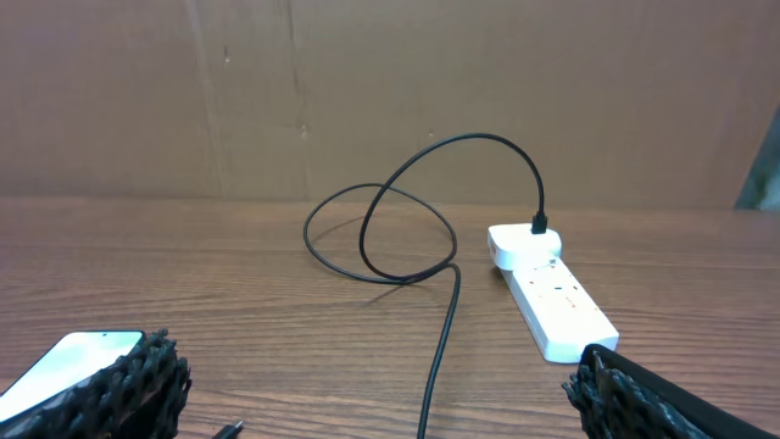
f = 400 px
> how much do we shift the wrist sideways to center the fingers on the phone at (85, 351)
That's 10.2 inches to the left.
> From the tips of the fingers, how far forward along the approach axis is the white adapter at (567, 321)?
7.9 inches ahead.
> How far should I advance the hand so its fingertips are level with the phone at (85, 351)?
Still 7.3 inches.
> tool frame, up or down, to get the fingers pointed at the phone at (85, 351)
In the gripper's frame, pointing straight at the phone at (85, 351) requires the gripper to move down.
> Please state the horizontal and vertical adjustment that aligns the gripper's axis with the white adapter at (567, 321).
Shift 6.1 inches to the right and 5.9 inches down.
